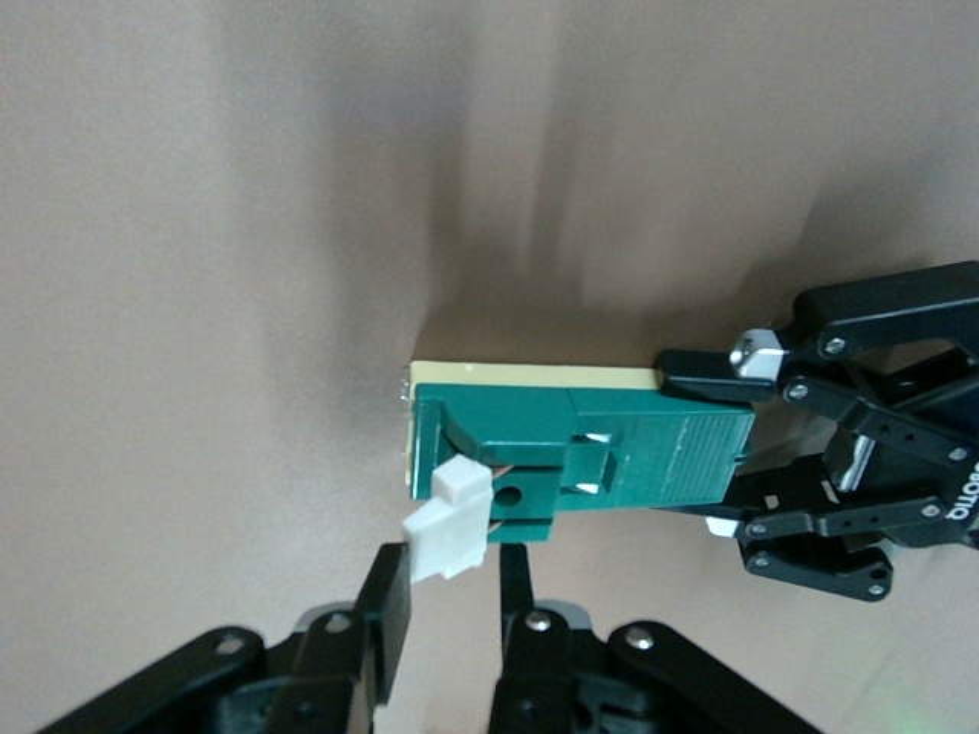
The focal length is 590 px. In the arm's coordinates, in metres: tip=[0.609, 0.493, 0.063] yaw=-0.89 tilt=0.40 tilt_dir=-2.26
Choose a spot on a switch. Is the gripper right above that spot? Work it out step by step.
Switch: pixel (612, 459)
Where the gripper would land: (453, 573)
Error right in the image ≈ 0.056 m
Error up in the image ≈ 0.007 m
Image right, in the arm's axes = (cos(yaw), sin(yaw)) = (cos(-0.89), sin(-0.89)) = (0.629, -0.777)
Image up, in the arm's axes = (-sin(yaw), cos(yaw)) = (0.777, 0.629)
Move = error right × image right + error up × image up = 0.056 × (0.629, -0.777) + 0.007 × (0.777, 0.629) = (0.041, -0.039) m
New position = tip + move = (0.609, 0.493) + (0.041, -0.039) = (0.650, 0.454) m
Distance to move = √(0.041² + (-0.039)²) = 0.057 m
Lined up (within 0.02 m)? 0.057 ≥ 0.02, so no
